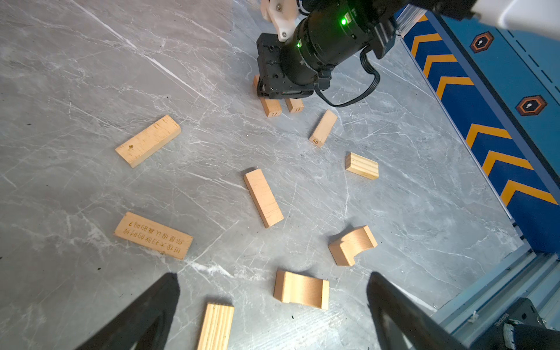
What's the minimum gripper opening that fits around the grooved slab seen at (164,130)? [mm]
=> 28 mm
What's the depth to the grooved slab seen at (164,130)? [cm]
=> 26.0 cm
